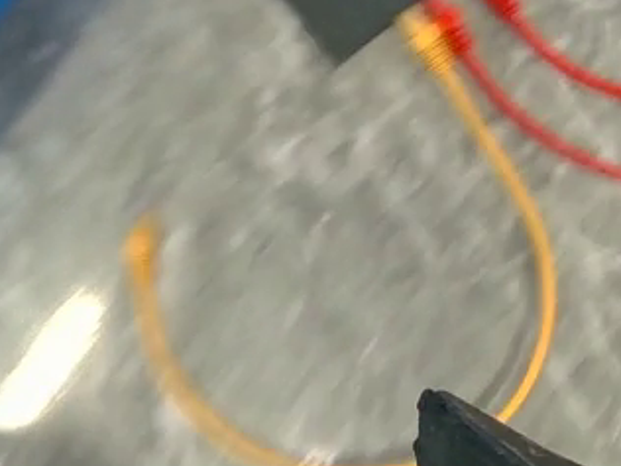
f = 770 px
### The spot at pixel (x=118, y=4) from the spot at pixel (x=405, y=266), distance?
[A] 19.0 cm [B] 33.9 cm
[A]

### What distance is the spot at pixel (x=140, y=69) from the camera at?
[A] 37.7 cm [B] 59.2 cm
[A]

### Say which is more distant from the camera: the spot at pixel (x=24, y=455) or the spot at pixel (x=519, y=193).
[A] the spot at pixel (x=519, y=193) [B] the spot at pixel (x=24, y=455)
[A]

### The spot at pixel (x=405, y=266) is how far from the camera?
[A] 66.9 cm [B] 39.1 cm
[B]

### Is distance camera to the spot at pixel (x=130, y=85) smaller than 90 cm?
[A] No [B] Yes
[B]

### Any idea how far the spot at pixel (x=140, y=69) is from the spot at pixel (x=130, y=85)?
0.9 cm

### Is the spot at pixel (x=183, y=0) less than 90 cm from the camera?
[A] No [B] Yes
[B]

